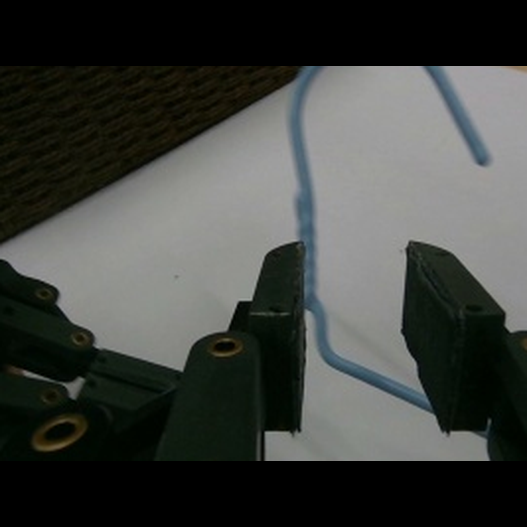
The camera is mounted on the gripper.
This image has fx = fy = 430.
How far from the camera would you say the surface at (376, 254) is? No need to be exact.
255 mm
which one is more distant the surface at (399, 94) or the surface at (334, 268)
the surface at (399, 94)
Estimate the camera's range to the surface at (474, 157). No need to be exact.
277 mm
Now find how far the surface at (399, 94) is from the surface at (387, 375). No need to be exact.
267 mm
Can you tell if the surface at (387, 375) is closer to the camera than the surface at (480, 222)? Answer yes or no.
yes
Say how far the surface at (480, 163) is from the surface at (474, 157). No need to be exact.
8 mm
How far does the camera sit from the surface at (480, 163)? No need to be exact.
272 mm
